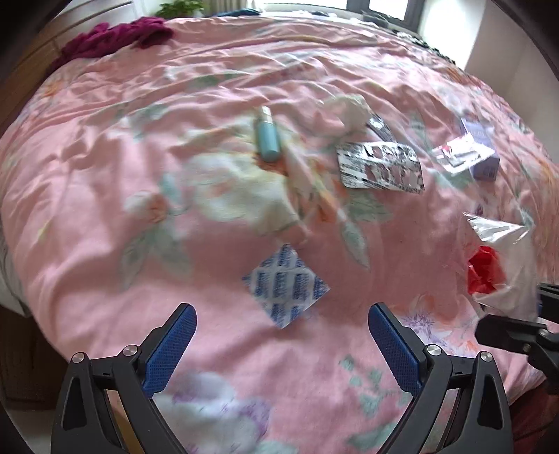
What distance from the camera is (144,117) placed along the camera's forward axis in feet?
0.628

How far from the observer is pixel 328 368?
127mm

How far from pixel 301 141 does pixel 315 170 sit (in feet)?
0.119

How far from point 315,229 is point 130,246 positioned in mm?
139

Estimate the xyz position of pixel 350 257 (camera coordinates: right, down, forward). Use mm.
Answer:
(51, 11, 152)

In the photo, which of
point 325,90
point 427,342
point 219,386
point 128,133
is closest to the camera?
point 219,386

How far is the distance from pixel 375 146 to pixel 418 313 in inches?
6.20

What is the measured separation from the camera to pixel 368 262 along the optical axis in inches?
6.03

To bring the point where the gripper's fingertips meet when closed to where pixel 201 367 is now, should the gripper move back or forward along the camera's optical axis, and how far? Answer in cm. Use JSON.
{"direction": "back", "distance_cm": 2.0}

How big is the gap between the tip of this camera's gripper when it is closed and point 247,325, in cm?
3.2

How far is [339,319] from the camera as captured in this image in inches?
6.00

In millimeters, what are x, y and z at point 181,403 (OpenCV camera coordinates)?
(-60, 97, 92)

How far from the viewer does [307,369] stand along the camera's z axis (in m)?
0.125

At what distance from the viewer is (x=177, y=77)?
0.275m

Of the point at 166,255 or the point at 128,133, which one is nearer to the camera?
the point at 166,255

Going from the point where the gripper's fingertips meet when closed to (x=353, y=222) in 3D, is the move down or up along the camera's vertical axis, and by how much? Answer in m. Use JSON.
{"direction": "up", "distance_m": 0.050}

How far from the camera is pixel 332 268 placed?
15.3 centimetres

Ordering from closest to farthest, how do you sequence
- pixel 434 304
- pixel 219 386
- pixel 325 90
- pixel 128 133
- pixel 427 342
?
pixel 219 386
pixel 427 342
pixel 434 304
pixel 128 133
pixel 325 90

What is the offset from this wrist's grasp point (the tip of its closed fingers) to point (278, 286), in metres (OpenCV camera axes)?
(-0.001, -0.005, 0.014)

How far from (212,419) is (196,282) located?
95 millimetres

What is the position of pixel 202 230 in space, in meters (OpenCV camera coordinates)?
(-0.055, -0.009, 0.145)

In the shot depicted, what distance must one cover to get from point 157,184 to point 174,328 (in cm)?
11.3

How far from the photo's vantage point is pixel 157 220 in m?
0.138

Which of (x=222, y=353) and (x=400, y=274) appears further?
(x=400, y=274)

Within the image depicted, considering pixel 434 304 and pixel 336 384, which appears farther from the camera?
pixel 434 304

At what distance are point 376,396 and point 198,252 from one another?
0.533 feet

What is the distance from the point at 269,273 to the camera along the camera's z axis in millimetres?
149
